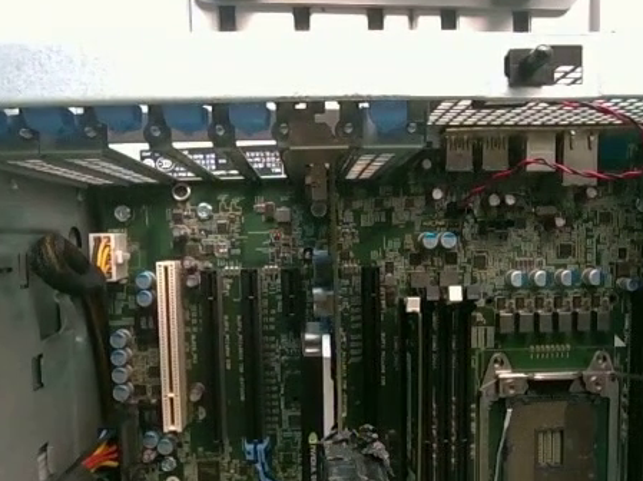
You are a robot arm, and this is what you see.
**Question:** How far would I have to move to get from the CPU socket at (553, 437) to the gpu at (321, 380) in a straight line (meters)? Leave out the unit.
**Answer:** 0.152

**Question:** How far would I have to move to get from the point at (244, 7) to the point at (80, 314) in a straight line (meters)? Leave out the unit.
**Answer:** 0.180

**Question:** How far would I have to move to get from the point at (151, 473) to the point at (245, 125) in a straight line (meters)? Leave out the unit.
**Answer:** 0.205

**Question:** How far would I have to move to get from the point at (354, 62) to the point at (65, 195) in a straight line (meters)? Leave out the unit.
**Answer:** 0.176

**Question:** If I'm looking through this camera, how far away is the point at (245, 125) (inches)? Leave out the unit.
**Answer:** 6.8

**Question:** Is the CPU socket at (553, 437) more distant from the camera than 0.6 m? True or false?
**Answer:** False

